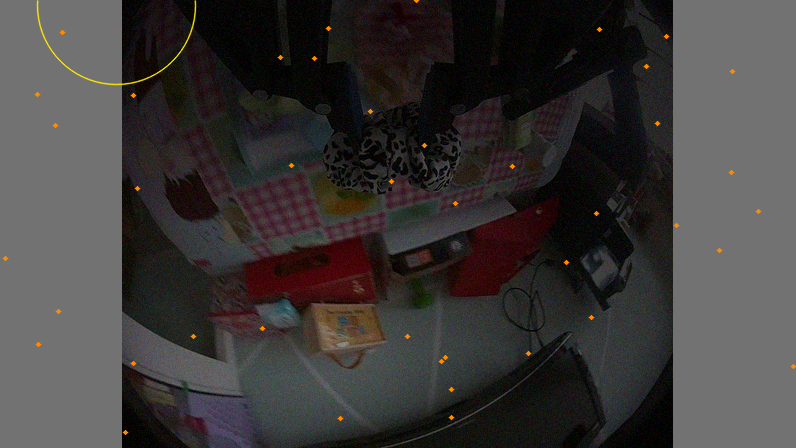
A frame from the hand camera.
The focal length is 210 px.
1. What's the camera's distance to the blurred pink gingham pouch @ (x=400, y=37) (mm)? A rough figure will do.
184 mm
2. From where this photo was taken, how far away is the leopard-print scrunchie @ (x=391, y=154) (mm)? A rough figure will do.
111 mm
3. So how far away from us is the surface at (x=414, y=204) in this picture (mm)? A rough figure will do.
419 mm
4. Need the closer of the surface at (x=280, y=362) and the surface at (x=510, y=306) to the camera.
the surface at (x=280, y=362)
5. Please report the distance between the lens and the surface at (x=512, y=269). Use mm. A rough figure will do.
575 mm
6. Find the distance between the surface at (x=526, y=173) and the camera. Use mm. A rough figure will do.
491 mm
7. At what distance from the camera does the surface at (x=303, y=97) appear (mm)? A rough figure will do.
65 mm
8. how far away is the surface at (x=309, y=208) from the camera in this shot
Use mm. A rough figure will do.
337 mm
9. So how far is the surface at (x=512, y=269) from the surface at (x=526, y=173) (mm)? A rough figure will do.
303 mm
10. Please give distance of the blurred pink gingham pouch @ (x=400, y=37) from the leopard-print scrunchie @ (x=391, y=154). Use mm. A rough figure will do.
178 mm
